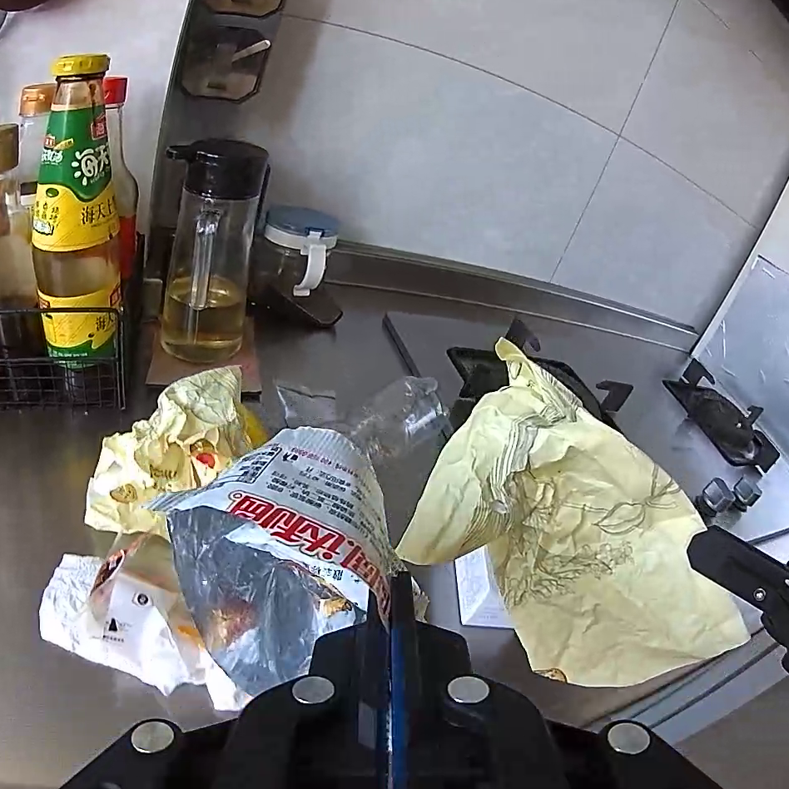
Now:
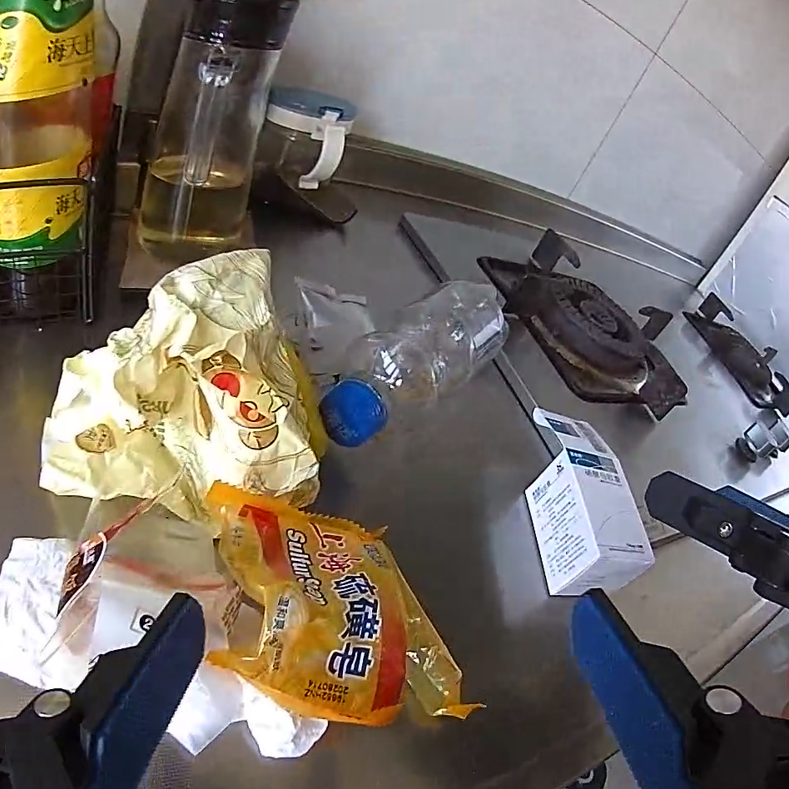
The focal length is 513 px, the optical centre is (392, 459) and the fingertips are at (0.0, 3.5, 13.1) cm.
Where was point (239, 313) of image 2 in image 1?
[216, 413]
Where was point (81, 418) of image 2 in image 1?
[114, 479]
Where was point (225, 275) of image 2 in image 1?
[208, 386]
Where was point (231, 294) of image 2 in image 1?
[211, 400]
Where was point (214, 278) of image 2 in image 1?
[200, 388]
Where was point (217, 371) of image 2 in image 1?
[200, 452]
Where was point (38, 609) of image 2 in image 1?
[77, 600]
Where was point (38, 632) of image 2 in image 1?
[75, 614]
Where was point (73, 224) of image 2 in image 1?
[109, 338]
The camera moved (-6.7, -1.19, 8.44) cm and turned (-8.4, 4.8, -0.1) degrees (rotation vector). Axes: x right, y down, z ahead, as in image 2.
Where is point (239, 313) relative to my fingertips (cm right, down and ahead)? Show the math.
Same point in image 1: (216, 413)
Lens distortion: small
Without the rotation = (216, 413) rotated by (8.4, -4.8, 0.1) degrees = (161, 332)
Shift in x = 161 - 239 = -78 px
Pixels from centre = 161 - 392 = -231 px
Depth = (focal length * move right - pixels from centre * move ahead) / shift = (513 * (-6.7) - (-231) * 8.44) / (-78) = (-3437.1 - (-1949.64)) / (-78) = -1487.46 / (-78) = 19.1 cm
Right of the camera ~ -6.0 cm
Down from the camera ~ -5.8 cm
From the fingertips = (right, down, depth) - fingertips = (-6.0, -5.8, 19.1) - (0.0, 3.5, 13.1) = (-6.0, -9.3, 6.0) cm
Between the fingers? no
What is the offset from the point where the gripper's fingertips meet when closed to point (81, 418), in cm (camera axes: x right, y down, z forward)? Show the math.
Same point in image 1: (114, 479)
Lens distortion: too large to triangulate
Estimated depth ~ 18.9 cm
Right of the camera ~ -13.2 cm
Down from the camera ~ -1.8 cm
From the fingertips = (right, down, depth) - fingertips = (-13.2, -1.8, 18.9) - (0.0, 3.5, 13.1) = (-13.2, -5.3, 5.8) cm
Between the fingers? no
